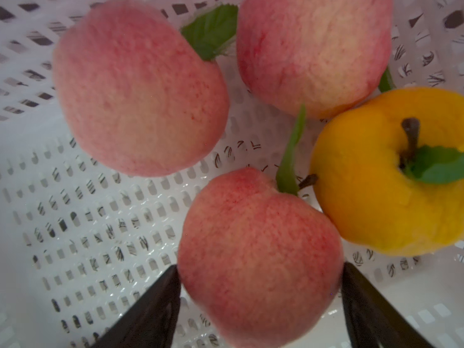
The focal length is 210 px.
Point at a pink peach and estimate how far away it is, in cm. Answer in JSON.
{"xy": [257, 249], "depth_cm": 7.4}
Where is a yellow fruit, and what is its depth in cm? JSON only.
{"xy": [404, 185], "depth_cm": 7.9}
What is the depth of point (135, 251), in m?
0.149
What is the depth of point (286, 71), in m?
0.087
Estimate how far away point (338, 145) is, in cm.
8.9
